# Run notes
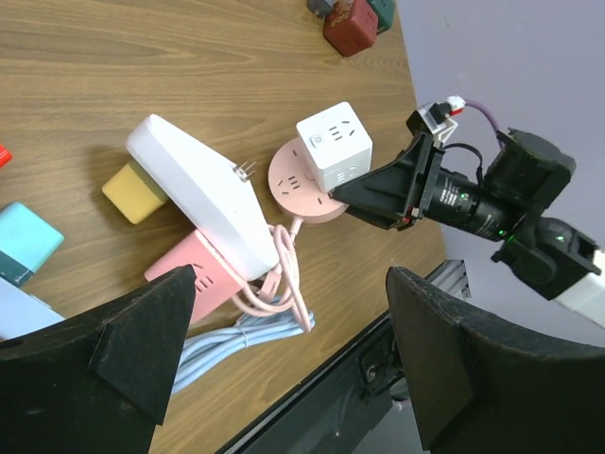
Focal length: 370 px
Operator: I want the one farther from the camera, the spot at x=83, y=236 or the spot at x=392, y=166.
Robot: The spot at x=392, y=166.
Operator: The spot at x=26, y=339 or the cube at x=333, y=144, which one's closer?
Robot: The spot at x=26, y=339.
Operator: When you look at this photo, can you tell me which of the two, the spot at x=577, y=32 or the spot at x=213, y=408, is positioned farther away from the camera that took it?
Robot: The spot at x=577, y=32.
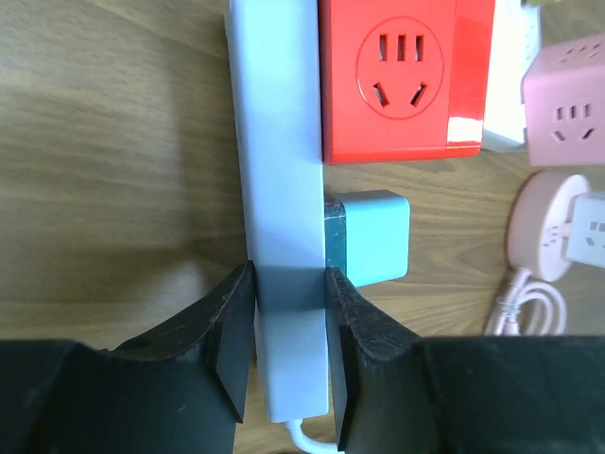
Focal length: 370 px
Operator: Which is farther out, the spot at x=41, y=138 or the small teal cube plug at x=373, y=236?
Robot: The small teal cube plug at x=373, y=236.
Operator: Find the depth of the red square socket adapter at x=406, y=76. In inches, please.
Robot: ~4.5 inches.
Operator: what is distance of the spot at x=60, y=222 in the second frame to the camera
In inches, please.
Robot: ~5.0 inches.
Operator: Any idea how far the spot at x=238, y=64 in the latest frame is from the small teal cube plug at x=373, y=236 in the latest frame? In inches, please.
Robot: ~3.4 inches.
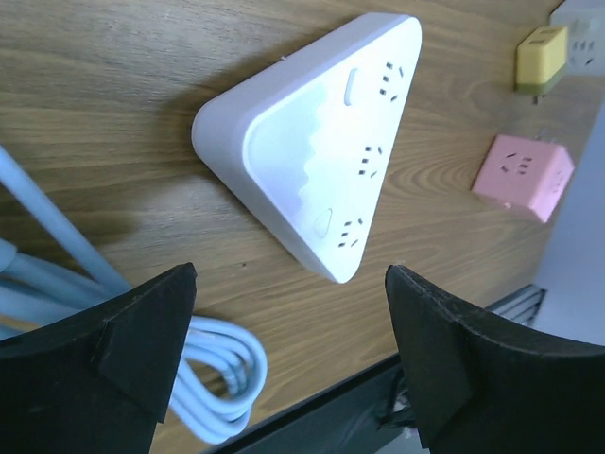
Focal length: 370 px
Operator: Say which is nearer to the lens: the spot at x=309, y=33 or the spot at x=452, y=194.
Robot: The spot at x=309, y=33.
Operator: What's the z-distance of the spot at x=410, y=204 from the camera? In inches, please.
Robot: ~11.8 inches.
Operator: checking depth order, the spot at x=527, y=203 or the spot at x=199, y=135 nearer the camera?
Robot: The spot at x=199, y=135.
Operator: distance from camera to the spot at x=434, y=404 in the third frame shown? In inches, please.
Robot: ~4.0 inches.
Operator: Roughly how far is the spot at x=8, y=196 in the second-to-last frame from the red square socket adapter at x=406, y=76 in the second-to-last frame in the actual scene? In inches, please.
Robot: ~5.2 inches.
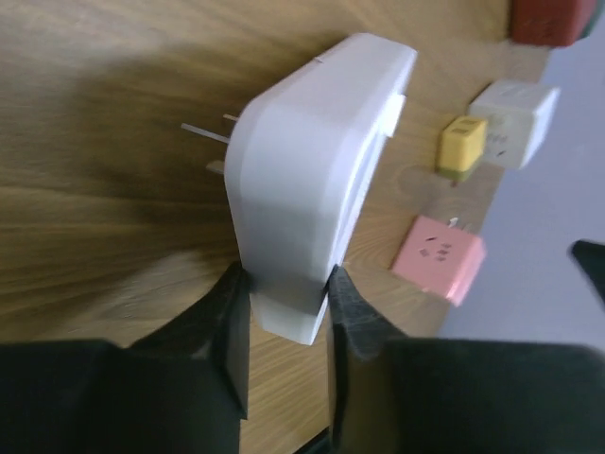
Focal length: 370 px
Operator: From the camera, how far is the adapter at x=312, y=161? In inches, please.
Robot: ~3.2 inches.
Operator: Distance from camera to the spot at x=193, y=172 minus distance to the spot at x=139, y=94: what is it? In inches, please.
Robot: ~1.0 inches.
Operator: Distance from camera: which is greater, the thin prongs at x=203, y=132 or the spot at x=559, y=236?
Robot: The spot at x=559, y=236.
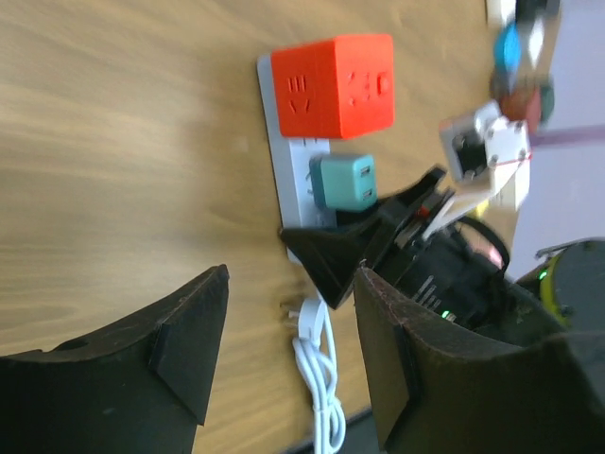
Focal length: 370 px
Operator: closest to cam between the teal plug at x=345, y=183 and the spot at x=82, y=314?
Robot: The spot at x=82, y=314.
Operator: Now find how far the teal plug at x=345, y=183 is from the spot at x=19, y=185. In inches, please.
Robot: ~7.7 inches.
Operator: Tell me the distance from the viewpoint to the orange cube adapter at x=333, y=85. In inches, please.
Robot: ~8.6 inches.
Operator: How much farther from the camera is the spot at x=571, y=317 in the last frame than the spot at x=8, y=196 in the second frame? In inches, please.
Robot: 1.9 inches.
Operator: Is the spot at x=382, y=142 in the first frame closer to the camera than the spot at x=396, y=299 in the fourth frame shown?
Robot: No.
